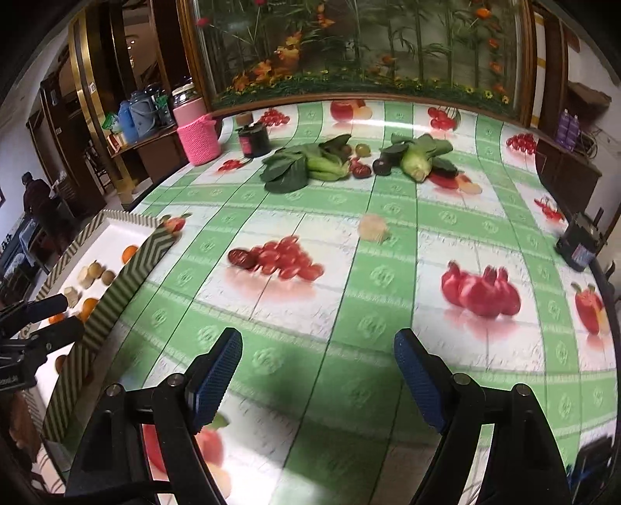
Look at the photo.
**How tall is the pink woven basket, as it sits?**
about 95 millimetres

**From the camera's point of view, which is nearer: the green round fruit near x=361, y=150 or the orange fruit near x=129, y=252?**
the orange fruit

